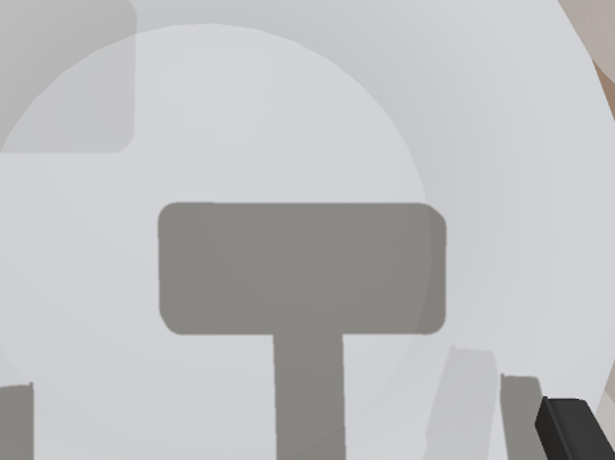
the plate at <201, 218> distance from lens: 6 inches
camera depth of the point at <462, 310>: 6 inches
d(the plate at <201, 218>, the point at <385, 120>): 2 inches
